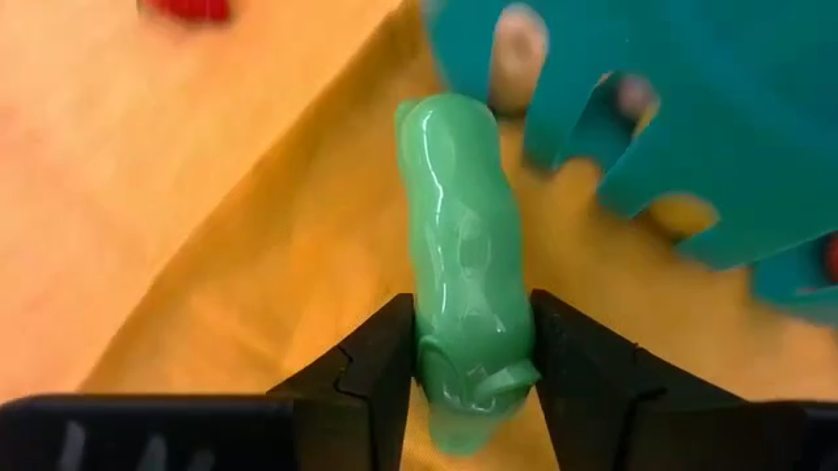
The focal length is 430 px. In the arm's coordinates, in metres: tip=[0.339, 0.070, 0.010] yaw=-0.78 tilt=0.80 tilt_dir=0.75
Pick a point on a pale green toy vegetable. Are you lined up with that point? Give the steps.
Pale green toy vegetable: pixel (465, 276)
Spot straight below the gripper: (462, 314)
Gap right in the image ~ -0.002 m
Gap up in the image ~ 0.002 m
Image right, in the arm's axes = (cos(yaw), sin(yaw)) = (cos(-0.78), sin(-0.78)) = (0.711, -0.703)
Image up, in the arm's axes = (-sin(yaw), cos(yaw)) = (0.703, 0.711)
Move = gap right * image right + gap up * image up = -0.002 * (0.711, -0.703) + 0.002 * (0.703, 0.711) = (0.000, 0.003) m
Target = tip + move = (0.339, 0.070) + (0.000, 0.003) = (0.339, 0.073) m
Length of the move = sqrt(0.000**2 + 0.003**2) = 0.003 m
Lined up (within 0.02 m)? 0.003 < 0.02, so yes
